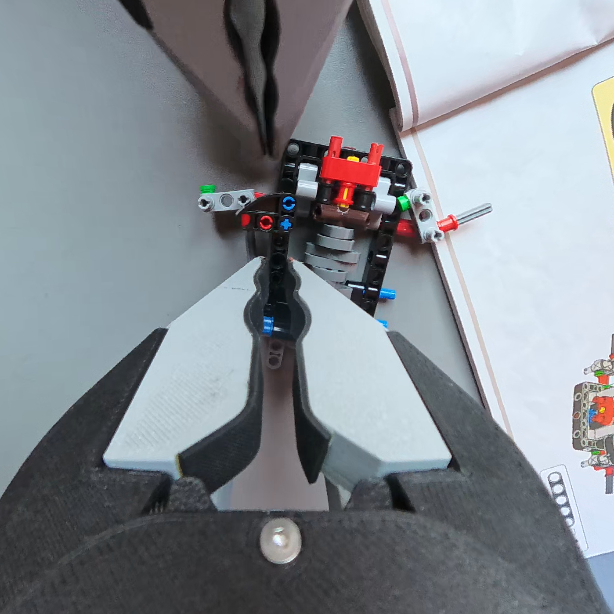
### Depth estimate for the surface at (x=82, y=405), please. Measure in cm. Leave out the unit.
7.1

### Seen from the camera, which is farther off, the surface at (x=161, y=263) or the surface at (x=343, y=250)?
surface at (x=161, y=263)

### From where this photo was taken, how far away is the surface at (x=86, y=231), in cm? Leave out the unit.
16.2

